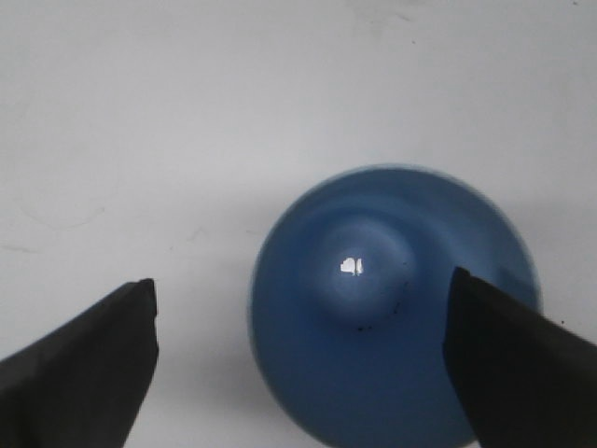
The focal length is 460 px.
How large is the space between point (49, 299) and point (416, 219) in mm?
158

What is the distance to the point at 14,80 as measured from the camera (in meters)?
0.205

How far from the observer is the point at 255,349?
0.388ft

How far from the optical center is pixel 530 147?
203 mm

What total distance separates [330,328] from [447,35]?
139mm

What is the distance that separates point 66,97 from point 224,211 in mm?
86

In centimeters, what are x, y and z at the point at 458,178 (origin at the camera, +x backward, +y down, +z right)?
(-20.3, -1.1, 7.0)

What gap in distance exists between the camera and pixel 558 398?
71 millimetres

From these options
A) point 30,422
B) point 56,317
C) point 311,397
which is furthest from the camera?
point 56,317

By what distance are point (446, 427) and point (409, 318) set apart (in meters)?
0.068

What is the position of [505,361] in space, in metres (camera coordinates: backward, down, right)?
(-0.084, 0.029, 0.038)

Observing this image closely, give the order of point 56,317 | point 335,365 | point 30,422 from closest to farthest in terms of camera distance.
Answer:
point 30,422, point 335,365, point 56,317

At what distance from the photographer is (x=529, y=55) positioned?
205 millimetres

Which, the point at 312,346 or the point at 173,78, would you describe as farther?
the point at 173,78

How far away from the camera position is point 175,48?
0.206 m

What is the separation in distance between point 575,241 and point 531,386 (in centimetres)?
14.7

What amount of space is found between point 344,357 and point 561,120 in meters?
0.139

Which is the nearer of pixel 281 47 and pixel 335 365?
pixel 335 365

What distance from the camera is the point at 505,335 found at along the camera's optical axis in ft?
0.277

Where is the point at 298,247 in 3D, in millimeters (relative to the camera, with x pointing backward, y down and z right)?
(-193, 19, 0)

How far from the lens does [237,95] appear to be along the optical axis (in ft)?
0.672

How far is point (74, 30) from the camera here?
206 mm
